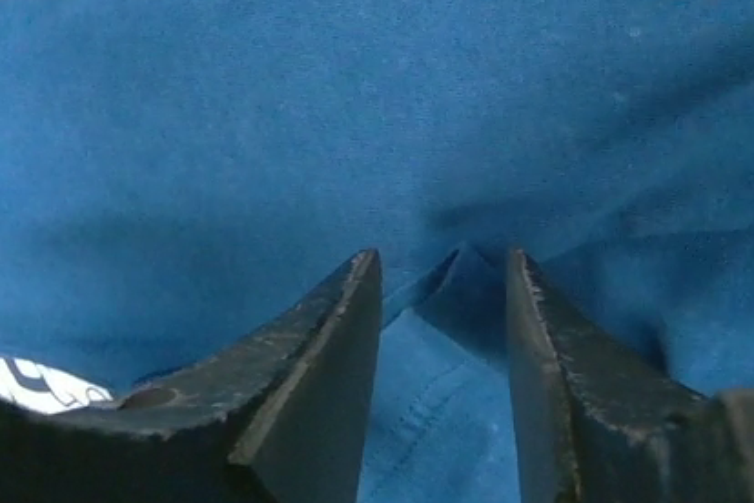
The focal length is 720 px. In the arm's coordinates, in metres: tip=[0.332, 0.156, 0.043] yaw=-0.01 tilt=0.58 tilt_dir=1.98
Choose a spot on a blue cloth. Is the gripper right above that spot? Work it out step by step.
Blue cloth: at (753, 130)
Where the gripper would land: (462, 238)
Gap right in the picture ≈ 0.058 m
Gap up in the picture ≈ 0.030 m
Picture right, in the arm's axes = (cos(yaw), sin(yaw)) = (cos(-0.01), sin(-0.01)) = (1.000, -0.010)
Picture up, in the arm's axes = (-sin(yaw), cos(yaw)) = (0.010, 1.000)
Move = gap right * picture right + gap up * picture up = 0.058 * (1.000, -0.010) + 0.030 * (0.010, 1.000) = (0.058, 0.029) m
Target = tip + move = (0.332, 0.156) + (0.058, 0.029) = (0.390, 0.185) m
Length of the move = sqrt(0.058^2 + 0.029^2) = 0.065 m
Lined up (within 0.02 m)? 0.065 >= 0.02, so no
